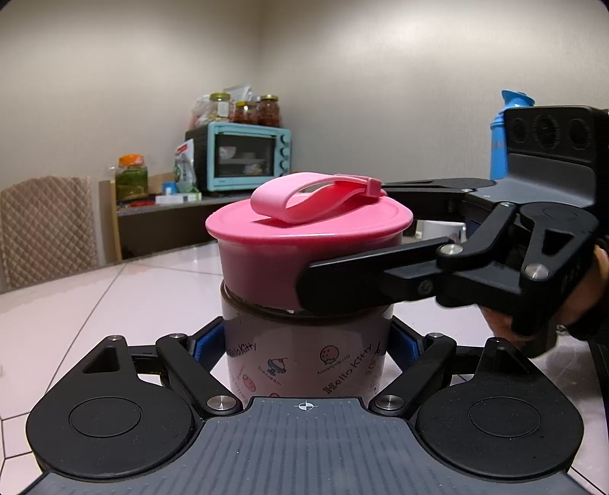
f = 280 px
(1) Ranking the table @ <114, 305> and the bottle @ <308, 362> by distance from the camera, which comes out farther?
Solution: The table
(2) Ranking the surface at <444, 108> and the surface at <186, 180> by distance from the camera, which comes out farther?
Solution: The surface at <186, 180>
(3) Ranking the surface at <178, 344> and the surface at <200, 109> by distance from the camera, which comes out farther?
Solution: The surface at <200, 109>
(4) Ranking the surface at <101, 335> and the surface at <218, 99> by distance from the camera, which comes out farther?
Solution: The surface at <218, 99>
(5) What's the spatial distance between the table @ <114, 305> and the bottle @ <308, 362>?
Solution: ~320 mm
(6) How much distance separates the camera from the surface at <384, 63>?
Solution: ~921 mm
(7) Straight-line distance, the surface at <186, 180> to the surface at <384, 63>?
Solution: ~925 mm
(8) How distant is the surface at <444, 108> from the surface at <218, 99>?
Solution: ~871 mm
